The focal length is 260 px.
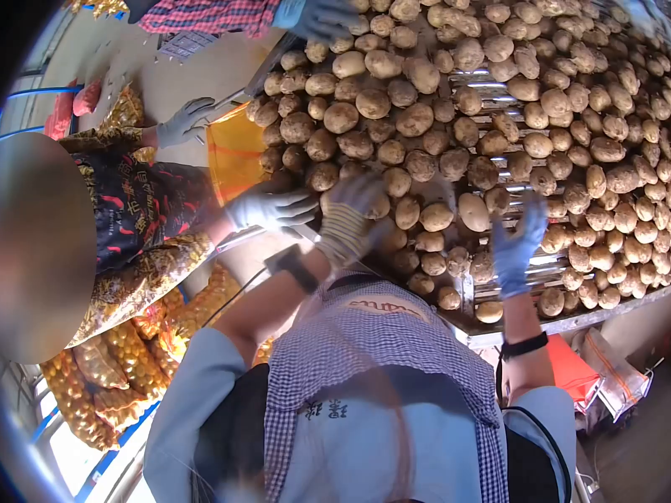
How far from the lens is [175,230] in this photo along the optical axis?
59.6 cm

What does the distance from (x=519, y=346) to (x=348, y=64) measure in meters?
0.59

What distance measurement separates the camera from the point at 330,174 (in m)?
0.47

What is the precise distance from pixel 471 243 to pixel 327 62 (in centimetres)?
51.4

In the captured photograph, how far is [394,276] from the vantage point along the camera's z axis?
505 millimetres

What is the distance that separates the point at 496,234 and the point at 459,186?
0.452ft

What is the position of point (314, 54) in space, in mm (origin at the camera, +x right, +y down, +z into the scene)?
(-59, -397, 411)

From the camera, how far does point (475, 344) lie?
47.4cm

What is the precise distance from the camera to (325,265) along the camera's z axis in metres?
0.40

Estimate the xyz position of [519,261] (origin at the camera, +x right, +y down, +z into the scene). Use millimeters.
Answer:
(281, 16, 324)

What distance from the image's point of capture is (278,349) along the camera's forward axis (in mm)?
228

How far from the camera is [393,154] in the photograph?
43.1cm

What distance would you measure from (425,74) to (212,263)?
1586 mm

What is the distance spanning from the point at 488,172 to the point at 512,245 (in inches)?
5.45

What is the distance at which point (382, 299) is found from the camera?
328 mm

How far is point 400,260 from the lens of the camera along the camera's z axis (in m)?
0.49

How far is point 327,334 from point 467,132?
39.9 cm

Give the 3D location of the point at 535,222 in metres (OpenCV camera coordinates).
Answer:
(0.307, -0.045, 0.310)
